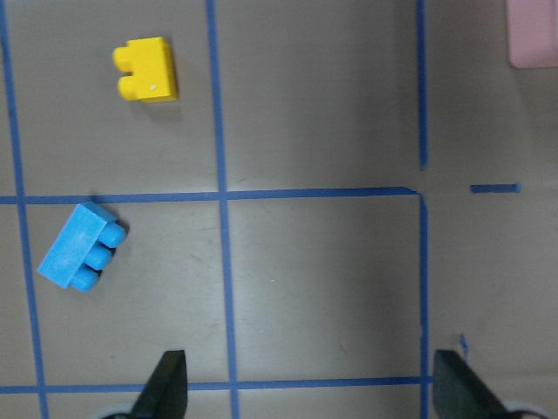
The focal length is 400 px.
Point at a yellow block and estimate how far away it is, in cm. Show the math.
Location: (146, 58)
Opposite edges: (140, 39), (149, 102)
Size in the image = sqrt((149 - 140)^2 + (102 - 39)^2) = 64 px
Physical size ≈ 6.6 cm
Depth = focal length * physical size / size in the image = 400 * 6.6 / 64 = 41.2 cm
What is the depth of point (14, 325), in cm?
49.2
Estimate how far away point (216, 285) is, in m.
0.491
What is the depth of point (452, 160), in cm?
47.9
